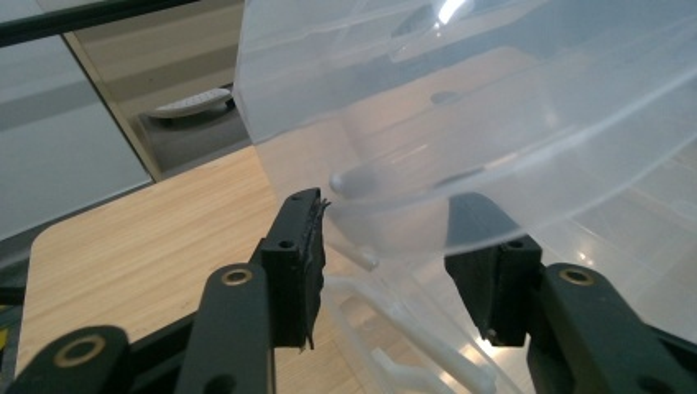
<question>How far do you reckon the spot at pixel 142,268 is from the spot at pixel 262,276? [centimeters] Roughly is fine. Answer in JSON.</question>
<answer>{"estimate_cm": 34}</answer>
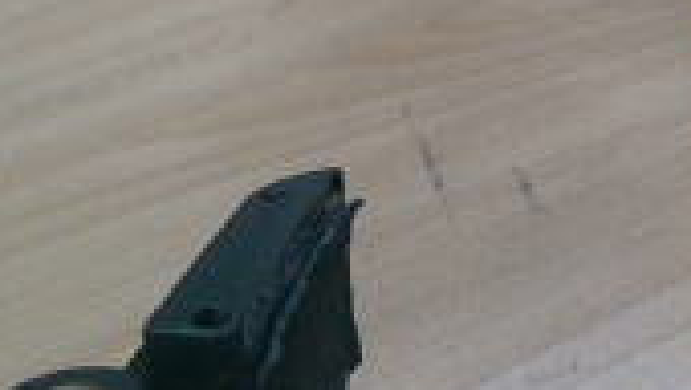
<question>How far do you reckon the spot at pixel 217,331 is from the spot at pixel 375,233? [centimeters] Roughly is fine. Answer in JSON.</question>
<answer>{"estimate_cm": 16}</answer>
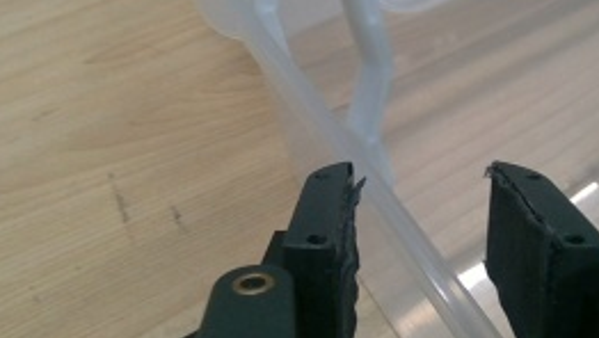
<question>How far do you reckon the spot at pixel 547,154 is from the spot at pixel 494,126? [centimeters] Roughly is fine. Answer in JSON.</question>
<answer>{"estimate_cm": 3}</answer>
